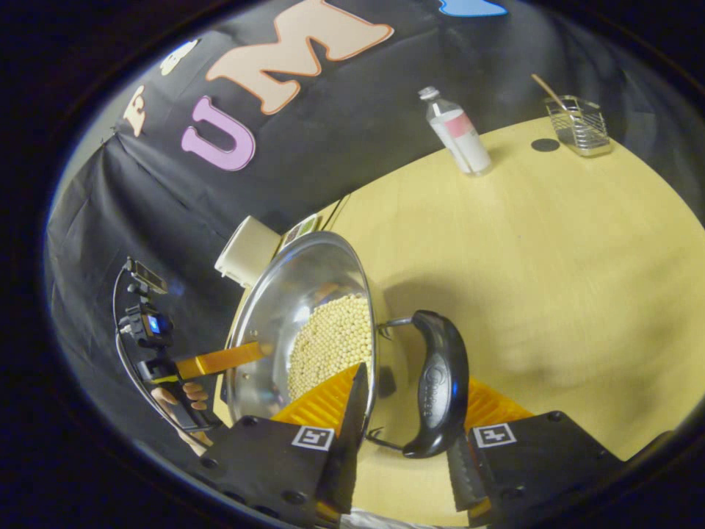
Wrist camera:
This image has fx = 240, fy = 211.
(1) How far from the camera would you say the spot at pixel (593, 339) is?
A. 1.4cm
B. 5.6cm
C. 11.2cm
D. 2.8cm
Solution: C
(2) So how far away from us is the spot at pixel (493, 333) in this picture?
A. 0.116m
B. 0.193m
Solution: B
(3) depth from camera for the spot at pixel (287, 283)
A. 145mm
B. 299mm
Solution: B
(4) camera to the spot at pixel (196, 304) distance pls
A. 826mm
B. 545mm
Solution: A
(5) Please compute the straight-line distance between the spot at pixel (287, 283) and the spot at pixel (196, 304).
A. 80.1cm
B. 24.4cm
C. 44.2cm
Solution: A
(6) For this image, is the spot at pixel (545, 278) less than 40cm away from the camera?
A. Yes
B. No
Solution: A
